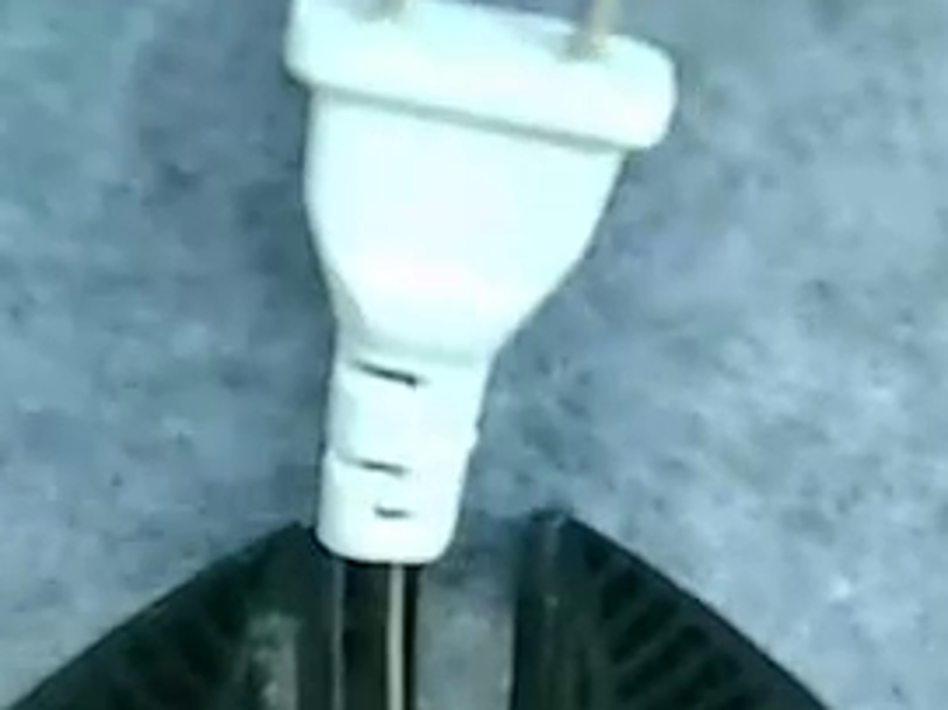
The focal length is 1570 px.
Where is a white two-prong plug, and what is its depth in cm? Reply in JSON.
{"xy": [477, 131], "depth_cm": 9.5}
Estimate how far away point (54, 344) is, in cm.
11.4
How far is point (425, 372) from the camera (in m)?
0.105
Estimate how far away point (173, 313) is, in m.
0.113
